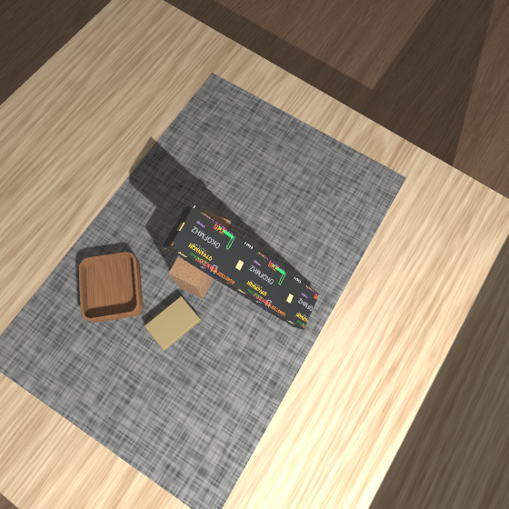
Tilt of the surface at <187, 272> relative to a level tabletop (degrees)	0
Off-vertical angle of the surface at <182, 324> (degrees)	89
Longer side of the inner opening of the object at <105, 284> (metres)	0.09
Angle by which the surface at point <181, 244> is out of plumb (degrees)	56
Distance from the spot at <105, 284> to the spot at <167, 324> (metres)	0.12
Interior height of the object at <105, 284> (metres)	0.02
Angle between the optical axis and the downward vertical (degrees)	17
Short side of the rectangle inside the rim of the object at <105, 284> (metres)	0.08
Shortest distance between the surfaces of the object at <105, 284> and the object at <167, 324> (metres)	0.02
